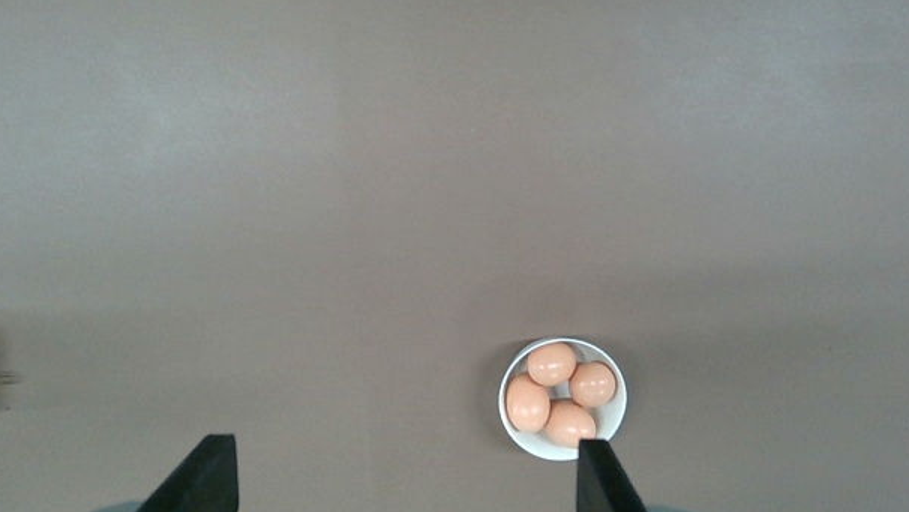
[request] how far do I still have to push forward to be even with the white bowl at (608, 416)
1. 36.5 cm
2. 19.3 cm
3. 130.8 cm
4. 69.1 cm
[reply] 1.
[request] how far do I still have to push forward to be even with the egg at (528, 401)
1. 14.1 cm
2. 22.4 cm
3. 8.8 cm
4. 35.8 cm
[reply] 4.
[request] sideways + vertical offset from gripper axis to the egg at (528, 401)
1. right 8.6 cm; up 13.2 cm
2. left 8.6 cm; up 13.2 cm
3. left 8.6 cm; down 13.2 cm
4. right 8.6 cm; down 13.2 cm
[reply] 4.
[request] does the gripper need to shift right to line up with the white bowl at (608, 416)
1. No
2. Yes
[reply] 2.
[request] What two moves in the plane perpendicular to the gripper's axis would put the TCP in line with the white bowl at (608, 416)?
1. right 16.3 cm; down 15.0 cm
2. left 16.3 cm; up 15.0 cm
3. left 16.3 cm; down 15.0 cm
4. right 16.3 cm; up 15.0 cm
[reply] 1.
